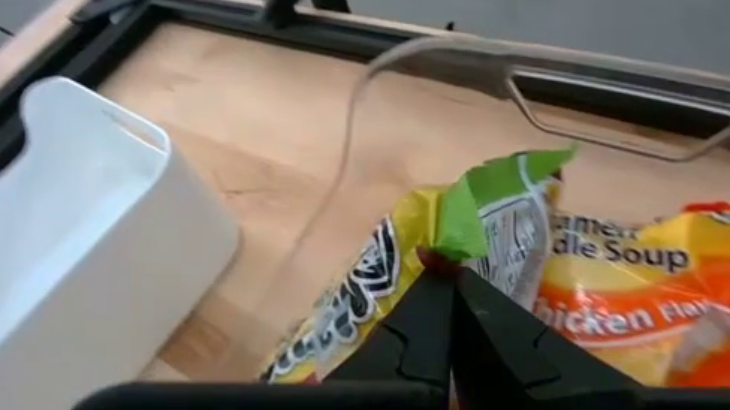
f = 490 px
Which one is closer up, point (391,338) or the orange soup packet @ (660,291)? Point (391,338)
Which one is closer up, point (410,323) or the white tray @ (63,232)? Point (410,323)
Which one is closer up, point (72,63) or point (654,133)? Point (654,133)
Which one is closer up, point (97,111) or point (256,388)? Point (256,388)
